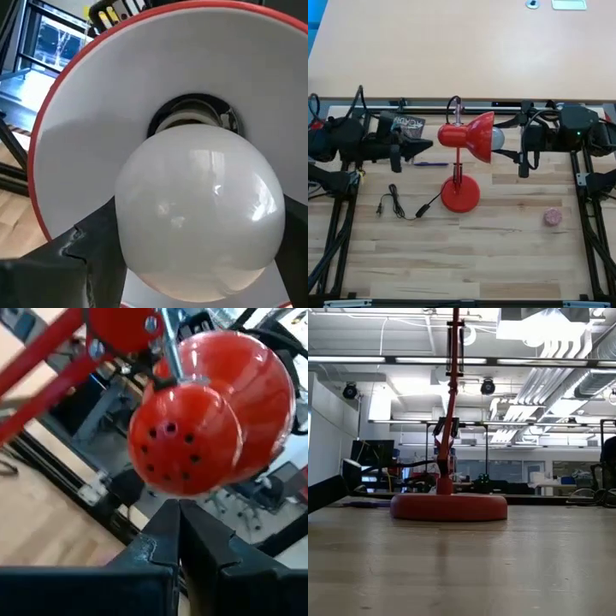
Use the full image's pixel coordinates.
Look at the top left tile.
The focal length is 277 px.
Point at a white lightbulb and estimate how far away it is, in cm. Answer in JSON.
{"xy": [200, 218], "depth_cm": 7.6}
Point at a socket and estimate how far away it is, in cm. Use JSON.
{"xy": [195, 115], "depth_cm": 13.9}
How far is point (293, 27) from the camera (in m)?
0.11
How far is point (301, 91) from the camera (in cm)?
13.3
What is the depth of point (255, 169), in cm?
8.3
